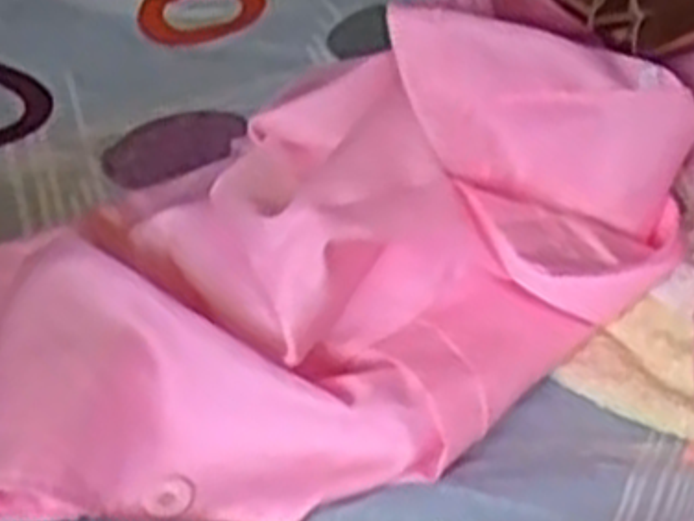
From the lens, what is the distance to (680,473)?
0.665 meters

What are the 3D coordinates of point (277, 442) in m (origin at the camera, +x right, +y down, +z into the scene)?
(-0.031, 0.083, 0.679)

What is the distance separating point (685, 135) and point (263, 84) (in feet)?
1.189

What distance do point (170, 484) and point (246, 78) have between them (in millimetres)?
363

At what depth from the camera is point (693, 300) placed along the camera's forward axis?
2.273ft

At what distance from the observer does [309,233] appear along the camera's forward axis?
66.9 cm

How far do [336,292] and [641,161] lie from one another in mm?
155

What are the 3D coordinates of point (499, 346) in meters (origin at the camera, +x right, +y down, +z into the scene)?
(0.076, 0.043, 0.737)

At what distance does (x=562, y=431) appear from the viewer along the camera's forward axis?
0.699 m

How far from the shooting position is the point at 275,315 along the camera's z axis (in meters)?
0.687

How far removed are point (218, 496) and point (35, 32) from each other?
44.4 centimetres

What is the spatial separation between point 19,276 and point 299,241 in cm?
14.7

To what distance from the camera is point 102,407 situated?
0.677m

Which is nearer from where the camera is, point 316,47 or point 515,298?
point 515,298

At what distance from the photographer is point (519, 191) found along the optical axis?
724 mm

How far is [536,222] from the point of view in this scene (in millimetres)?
675

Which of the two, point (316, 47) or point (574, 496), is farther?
point (316, 47)

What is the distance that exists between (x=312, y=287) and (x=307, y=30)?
377 mm

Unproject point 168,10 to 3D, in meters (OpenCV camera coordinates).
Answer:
(-0.126, -0.177, 1.052)

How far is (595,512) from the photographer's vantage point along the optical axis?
65.4cm

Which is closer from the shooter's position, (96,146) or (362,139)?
(362,139)
